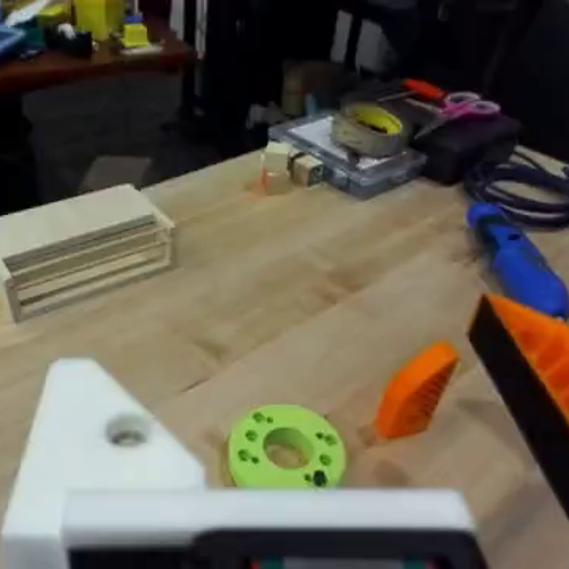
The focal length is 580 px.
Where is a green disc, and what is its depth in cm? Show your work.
Location: (285, 427)
Edge pixels: (228, 446), (343, 446)
Apparent span = 343 − 228 = 115 px
True span ≈ 8.8 cm
Distance = focal length × true span / apparent span = 580 × 8.8 / 115 = 44.4 cm
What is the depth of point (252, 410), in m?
0.49
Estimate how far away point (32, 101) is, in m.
3.20
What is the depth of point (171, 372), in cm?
51.4
